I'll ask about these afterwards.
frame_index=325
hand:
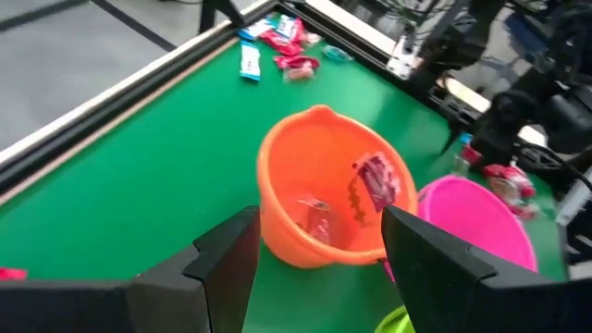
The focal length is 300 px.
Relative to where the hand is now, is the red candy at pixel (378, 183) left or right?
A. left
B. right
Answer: B
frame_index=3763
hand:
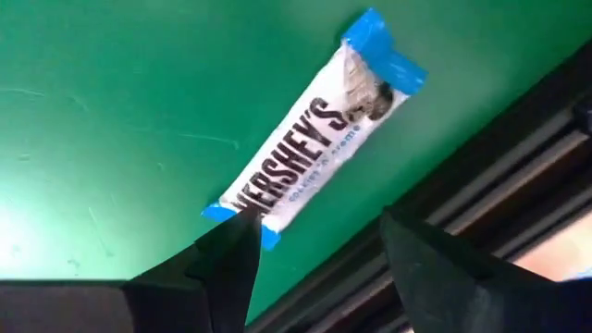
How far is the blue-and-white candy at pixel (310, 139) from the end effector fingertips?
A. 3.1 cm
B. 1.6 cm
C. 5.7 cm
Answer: A
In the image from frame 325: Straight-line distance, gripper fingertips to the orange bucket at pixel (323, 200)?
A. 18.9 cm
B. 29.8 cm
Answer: B
